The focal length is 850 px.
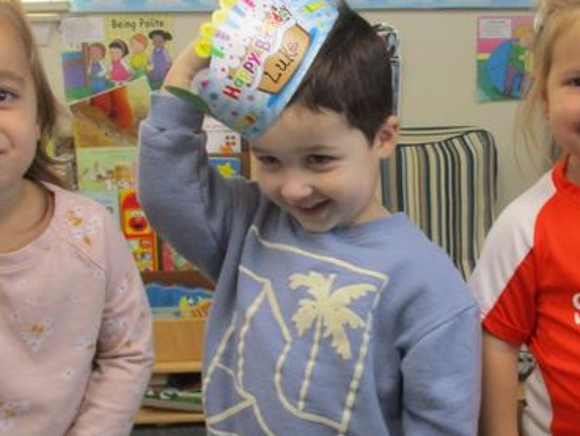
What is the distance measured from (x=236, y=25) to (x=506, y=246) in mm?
458

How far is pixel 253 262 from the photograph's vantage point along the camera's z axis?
105 centimetres

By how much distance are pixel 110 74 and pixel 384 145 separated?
1735mm

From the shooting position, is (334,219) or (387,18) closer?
(334,219)

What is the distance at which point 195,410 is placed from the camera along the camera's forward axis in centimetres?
251

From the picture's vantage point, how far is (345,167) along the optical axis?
37.6 inches

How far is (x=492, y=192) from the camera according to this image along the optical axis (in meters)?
2.60

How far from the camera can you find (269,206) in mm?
1089

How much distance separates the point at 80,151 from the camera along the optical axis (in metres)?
2.62

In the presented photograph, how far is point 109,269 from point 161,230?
0.09m

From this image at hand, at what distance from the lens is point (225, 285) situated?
42.4 inches

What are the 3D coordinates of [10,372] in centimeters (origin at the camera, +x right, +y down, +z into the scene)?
(-33, 18, 104)

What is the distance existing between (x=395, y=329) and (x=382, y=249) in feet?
0.30

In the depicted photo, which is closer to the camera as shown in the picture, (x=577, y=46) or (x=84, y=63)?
(x=577, y=46)

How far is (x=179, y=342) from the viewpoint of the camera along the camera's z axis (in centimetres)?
252

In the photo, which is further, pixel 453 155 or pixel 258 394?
pixel 453 155

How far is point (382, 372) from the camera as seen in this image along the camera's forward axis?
0.98 metres

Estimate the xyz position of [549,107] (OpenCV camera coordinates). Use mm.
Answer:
(339, -144, 1098)

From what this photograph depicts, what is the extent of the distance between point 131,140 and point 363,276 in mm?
1775

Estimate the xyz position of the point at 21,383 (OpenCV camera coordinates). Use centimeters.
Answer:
(-32, 20, 105)

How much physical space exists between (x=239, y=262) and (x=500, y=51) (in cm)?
182
